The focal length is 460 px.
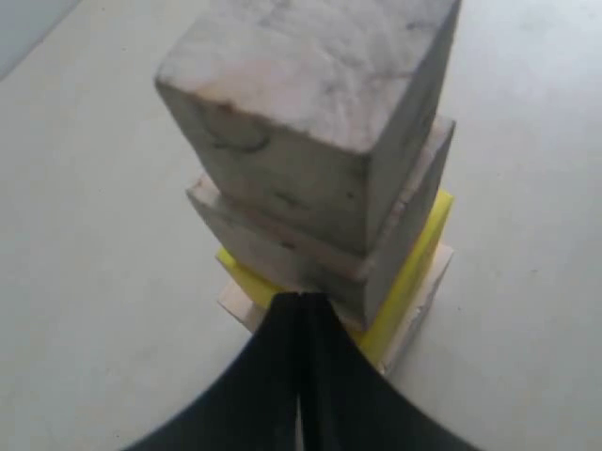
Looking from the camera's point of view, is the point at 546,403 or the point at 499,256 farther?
the point at 499,256

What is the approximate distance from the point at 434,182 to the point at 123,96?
0.337m

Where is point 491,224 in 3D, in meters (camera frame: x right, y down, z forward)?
(0.122, 0.013, 0.296)

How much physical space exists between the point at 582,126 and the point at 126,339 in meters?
0.333

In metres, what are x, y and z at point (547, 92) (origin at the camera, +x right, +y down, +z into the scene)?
(0.177, -0.080, 0.334)

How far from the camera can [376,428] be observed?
2.50 inches

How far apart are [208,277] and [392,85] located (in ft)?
0.847

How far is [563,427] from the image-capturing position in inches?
9.47

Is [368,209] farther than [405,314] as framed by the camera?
No

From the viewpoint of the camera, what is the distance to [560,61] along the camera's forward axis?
0.344m

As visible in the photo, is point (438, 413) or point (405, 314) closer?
point (405, 314)

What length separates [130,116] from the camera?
1.252ft

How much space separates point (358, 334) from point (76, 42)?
411 millimetres

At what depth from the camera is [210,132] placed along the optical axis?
8.2cm

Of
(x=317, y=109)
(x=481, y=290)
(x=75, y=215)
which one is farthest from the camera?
(x=75, y=215)

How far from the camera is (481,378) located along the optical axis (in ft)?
0.842

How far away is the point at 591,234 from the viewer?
284 millimetres

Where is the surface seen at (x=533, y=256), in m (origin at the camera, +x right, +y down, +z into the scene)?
(0.142, 0.032, 0.282)

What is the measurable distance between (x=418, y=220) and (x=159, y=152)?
0.902ft

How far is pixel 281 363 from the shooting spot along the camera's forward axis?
83 mm

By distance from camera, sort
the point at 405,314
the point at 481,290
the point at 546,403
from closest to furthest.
the point at 405,314, the point at 546,403, the point at 481,290

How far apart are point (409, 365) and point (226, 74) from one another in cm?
23.4

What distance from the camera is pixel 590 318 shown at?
0.860 ft
